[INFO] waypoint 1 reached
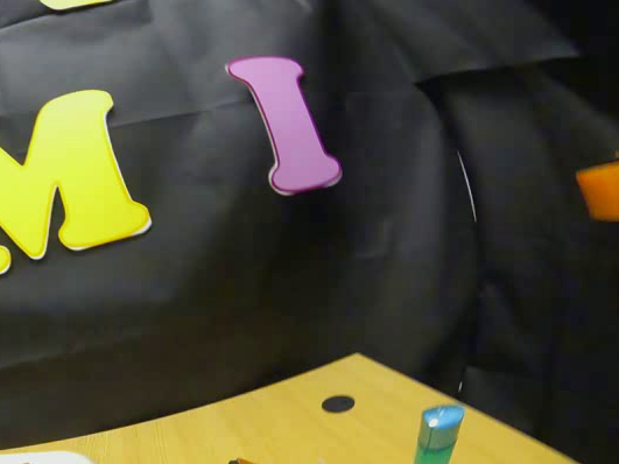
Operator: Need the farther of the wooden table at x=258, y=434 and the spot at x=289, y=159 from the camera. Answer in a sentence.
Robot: The spot at x=289, y=159 lies farther out.
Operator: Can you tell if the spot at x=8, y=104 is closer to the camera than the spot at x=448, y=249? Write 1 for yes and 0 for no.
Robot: 1
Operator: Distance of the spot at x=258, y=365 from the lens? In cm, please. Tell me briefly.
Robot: Depth: 57.3cm.
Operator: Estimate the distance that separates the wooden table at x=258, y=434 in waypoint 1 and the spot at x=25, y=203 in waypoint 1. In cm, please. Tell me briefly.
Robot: Around 51.8cm.
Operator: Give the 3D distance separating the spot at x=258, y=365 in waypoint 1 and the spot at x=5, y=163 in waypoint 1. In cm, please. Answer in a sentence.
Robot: It's about 54.8cm.
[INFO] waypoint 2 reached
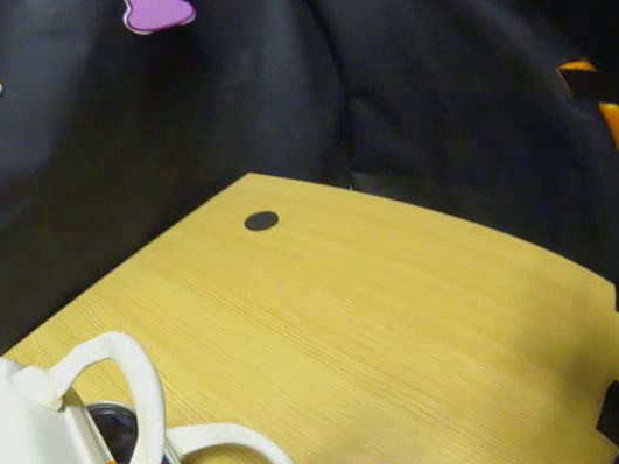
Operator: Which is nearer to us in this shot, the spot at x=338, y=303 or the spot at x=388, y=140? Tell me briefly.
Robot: The spot at x=338, y=303, I think.
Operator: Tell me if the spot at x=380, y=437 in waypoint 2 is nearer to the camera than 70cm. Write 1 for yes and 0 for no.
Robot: 1
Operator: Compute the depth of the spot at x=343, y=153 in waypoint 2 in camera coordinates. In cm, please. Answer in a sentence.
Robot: It's 86.6cm away.
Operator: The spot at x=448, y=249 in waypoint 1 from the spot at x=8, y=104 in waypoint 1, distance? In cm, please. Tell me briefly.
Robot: ~81.8cm
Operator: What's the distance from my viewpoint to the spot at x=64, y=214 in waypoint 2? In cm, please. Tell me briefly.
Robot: Roughly 39.9cm.
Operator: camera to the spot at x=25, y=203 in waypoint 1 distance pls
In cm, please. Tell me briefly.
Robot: Roughly 41.2cm from the viewpoint.
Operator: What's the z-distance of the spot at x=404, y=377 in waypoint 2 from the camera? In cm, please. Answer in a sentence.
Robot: The depth is 34.6cm.
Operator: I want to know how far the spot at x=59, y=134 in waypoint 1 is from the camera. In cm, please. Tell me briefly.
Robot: Roughly 44.4cm.
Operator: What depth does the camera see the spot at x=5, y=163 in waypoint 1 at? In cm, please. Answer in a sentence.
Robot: The spot at x=5, y=163 in waypoint 1 sits about 40.1cm away.
